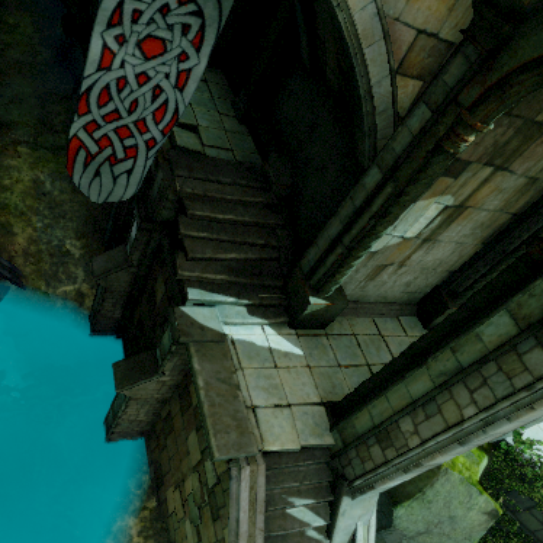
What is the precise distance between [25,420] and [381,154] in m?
10.8

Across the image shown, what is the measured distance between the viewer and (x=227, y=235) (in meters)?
10.2

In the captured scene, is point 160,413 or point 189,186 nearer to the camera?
point 189,186

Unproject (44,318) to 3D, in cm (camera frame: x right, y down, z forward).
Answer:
(-696, 146, 1329)

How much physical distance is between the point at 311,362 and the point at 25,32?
19947 mm

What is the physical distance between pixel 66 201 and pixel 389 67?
12.0 m

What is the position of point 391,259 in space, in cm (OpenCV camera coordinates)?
(250, -22, 1055)

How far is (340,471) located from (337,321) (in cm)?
348

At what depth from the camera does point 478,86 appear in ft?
23.2

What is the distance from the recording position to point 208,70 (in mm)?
14241

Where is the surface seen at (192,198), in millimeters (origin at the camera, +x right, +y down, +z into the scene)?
(-1800, -1585, 10223)

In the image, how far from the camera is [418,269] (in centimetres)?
1126

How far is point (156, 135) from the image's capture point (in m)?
7.52

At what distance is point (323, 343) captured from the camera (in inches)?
412

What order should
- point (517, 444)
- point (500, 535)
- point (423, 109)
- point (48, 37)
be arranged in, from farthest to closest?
point (48, 37)
point (500, 535)
point (517, 444)
point (423, 109)

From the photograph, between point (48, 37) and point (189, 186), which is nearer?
point (189, 186)

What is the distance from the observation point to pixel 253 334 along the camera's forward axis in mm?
9679

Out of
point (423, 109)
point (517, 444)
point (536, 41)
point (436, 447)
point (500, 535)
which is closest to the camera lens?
point (536, 41)

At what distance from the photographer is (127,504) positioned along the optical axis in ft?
36.0

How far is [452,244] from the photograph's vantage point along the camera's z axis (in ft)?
35.5

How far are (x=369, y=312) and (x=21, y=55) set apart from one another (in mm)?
18042

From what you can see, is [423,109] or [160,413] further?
[160,413]

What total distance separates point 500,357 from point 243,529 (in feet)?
16.1
